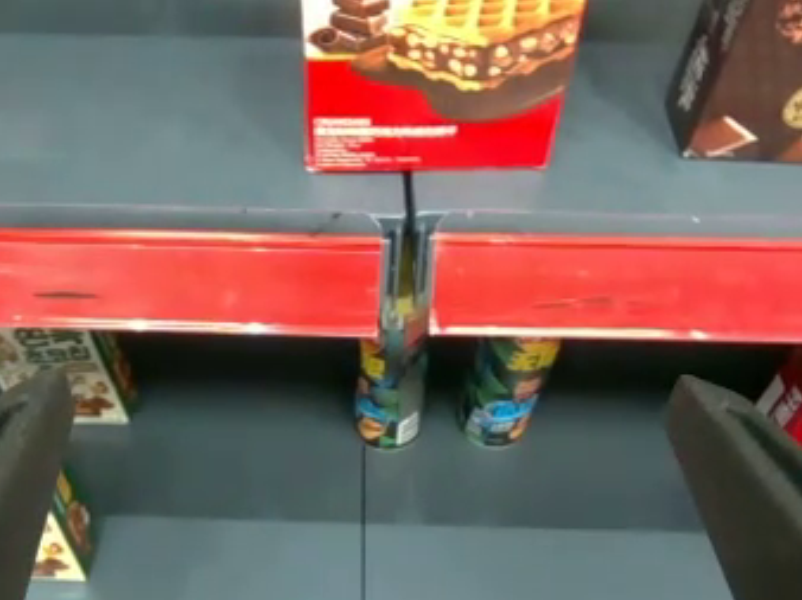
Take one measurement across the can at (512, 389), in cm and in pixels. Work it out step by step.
Actual size ≈ 6.3 cm
Endpoints: (471, 373), (537, 400)
Apparent size = √((537 - 471)² + (400 - 373)²) = 71 px
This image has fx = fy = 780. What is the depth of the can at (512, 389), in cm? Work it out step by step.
Depth = focal length × actual size / apparent size = 780 × 6.3 / 71 = 69.2 cm
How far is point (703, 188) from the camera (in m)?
0.319
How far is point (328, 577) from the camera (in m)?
0.674
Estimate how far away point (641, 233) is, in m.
0.305
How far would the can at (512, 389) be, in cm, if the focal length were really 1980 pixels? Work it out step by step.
Depth = focal length × actual size / apparent size = 1980 × 6.3 / 71 = 175.7 cm
